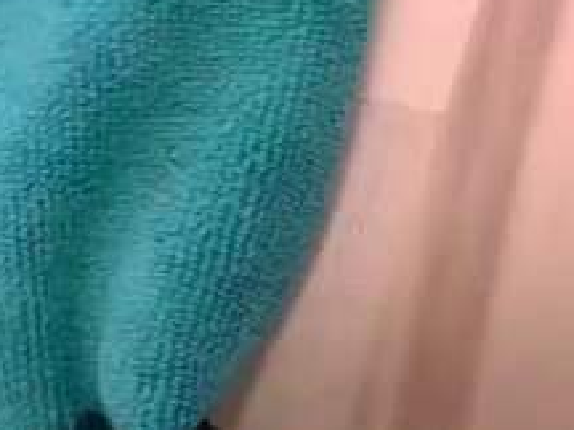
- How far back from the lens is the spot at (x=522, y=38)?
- 10.9 cm, roughly.
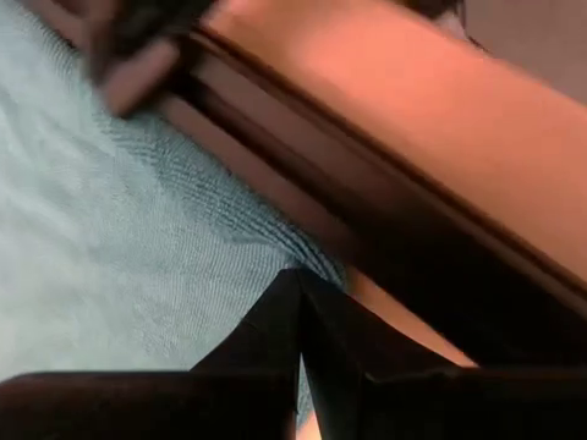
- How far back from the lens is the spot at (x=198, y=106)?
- 10.6 cm, roughly.
